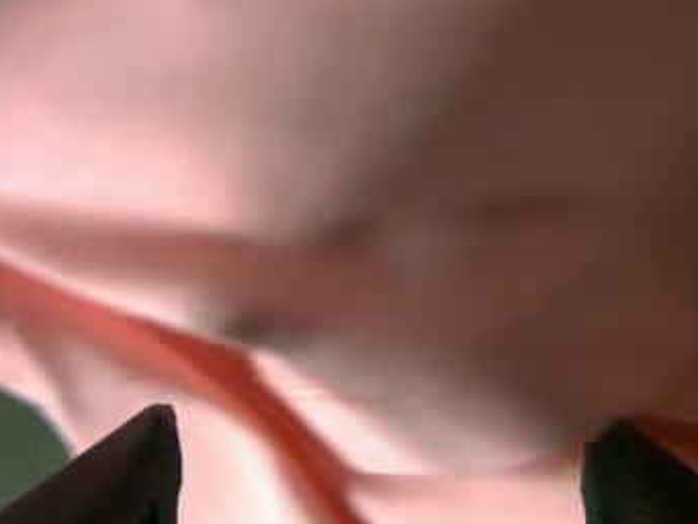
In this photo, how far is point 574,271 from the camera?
0.098 m

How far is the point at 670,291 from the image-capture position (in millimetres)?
96

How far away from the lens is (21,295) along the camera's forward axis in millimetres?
122

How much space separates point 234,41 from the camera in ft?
0.303

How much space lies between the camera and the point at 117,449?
0.081 m

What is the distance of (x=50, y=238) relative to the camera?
108 mm

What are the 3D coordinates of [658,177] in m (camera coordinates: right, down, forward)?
(0.044, -0.012, 0.092)

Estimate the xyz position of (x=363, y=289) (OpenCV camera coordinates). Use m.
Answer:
(0.002, 0.004, 0.104)

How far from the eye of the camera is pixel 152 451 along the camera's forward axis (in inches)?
3.43

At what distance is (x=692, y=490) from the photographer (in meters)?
0.070

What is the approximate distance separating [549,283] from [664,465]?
0.031 metres

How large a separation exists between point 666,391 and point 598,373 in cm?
1.0

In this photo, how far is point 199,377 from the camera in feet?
0.396

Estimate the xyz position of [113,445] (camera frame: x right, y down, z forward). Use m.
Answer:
(-0.028, 0.022, 0.081)

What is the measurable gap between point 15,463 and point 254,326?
0.209 metres
